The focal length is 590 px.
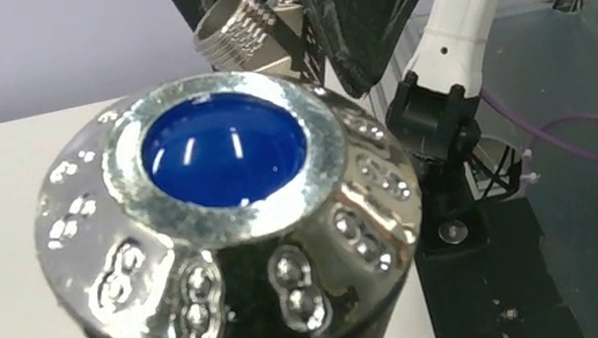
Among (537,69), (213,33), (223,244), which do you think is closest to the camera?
(223,244)

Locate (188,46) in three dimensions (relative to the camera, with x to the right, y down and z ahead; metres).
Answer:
(-0.164, -0.178, 0.878)

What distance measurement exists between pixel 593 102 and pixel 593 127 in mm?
42

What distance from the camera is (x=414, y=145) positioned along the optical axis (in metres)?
0.589

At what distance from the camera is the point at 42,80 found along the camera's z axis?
880 mm

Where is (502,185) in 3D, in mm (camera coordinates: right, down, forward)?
(222, 20, 655)

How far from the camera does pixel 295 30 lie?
15.5 centimetres

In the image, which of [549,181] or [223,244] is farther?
[549,181]

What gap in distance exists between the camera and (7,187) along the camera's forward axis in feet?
2.550

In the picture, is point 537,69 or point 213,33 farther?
point 537,69

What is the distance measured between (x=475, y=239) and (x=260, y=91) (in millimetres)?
589

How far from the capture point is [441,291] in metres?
0.593

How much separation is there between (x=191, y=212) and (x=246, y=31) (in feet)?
0.324

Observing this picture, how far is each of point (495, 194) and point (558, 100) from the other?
0.557 ft

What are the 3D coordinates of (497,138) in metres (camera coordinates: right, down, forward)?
(0.233, -0.034, 0.712)

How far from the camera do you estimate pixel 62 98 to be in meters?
0.906

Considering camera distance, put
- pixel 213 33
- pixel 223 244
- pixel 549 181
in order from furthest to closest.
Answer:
pixel 549 181 > pixel 213 33 > pixel 223 244

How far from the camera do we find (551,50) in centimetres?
79.6

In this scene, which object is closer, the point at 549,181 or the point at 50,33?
the point at 549,181

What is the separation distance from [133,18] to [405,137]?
45.1 cm

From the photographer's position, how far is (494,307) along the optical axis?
575 millimetres

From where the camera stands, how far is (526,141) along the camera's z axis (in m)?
0.703
